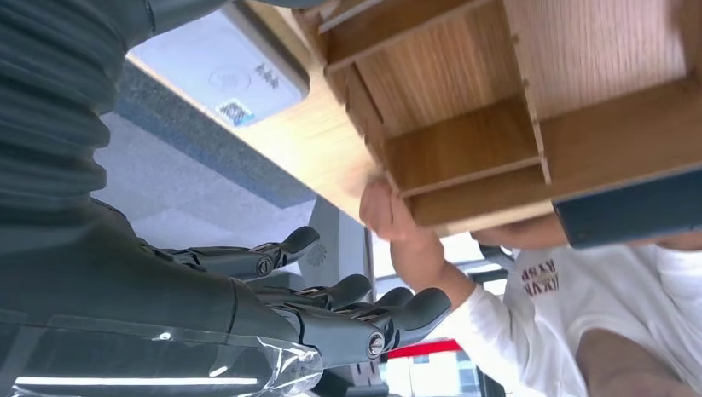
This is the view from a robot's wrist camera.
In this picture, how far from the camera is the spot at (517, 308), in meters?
Somewhere near 0.744 meters.
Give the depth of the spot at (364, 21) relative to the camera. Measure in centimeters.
21.4 centimeters from the camera.
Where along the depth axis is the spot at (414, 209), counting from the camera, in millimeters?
It's 292 millimeters away.
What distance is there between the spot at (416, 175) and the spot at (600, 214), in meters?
Around 0.239 meters, point to point.
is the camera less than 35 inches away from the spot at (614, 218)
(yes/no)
yes
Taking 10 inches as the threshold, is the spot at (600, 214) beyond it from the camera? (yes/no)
yes
